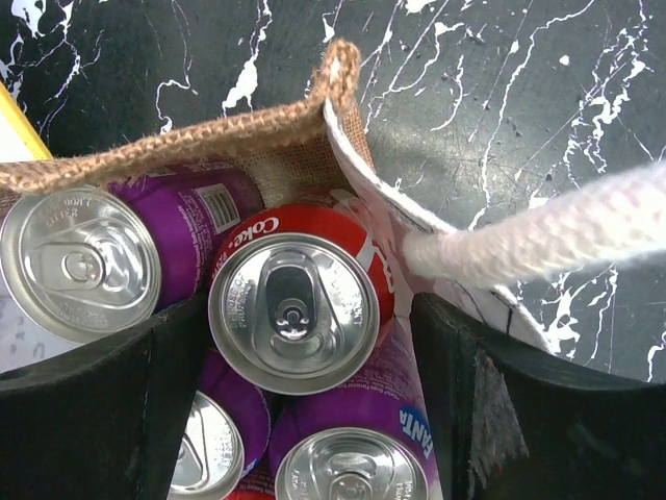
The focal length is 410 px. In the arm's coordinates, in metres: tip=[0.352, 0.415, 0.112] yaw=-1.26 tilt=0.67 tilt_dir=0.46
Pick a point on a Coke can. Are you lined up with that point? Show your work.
Coke can: pixel (302, 299)
Where the gripper would land if lowered vertically: (311, 300)
Gap right in the picture ≈ 0.000 m
Gap up in the picture ≈ 0.006 m
Picture right, in the arm's axes = (cos(yaw), sin(yaw)) = (cos(-1.26), sin(-1.26)) = (0.306, -0.952)
Picture up, in the arm's axes = (-sin(yaw), cos(yaw)) = (0.952, 0.306)
Move = gap right · picture right + gap up · picture up = 0.000 · (0.306, -0.952) + 0.006 · (0.952, 0.306) = (0.006, 0.002) m
New position = tip + move = (0.352, 0.415) + (0.006, 0.002) = (0.358, 0.417) m
Distance to move = √(0.006² + 0.002²) = 0.006 m
Lined up (within 0.02 m)? 0.006 < 0.02, so yes
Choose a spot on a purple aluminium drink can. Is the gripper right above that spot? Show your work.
Purple aluminium drink can: pixel (359, 438)
Where the gripper would land if lowered vertically: (311, 300)
Gap right in the picture ≈ 0.019 m
Gap up in the picture ≈ -0.043 m
Picture right, in the arm's axes = (cos(yaw), sin(yaw)) = (cos(-1.26), sin(-1.26)) = (0.306, -0.952)
Picture up, in the arm's axes = (-sin(yaw), cos(yaw)) = (0.952, 0.306)
Move = gap right · picture right + gap up · picture up = 0.019 · (0.306, -0.952) + (-0.043) · (0.952, 0.306) = (-0.035, -0.031) m
New position = tip + move = (0.352, 0.415) + (-0.035, -0.031) = (0.317, 0.384) m
Distance to move = √((-0.035)² + (-0.031)²) = 0.047 m
Lined up (within 0.02 m)? 0.047 ≥ 0.02, so no
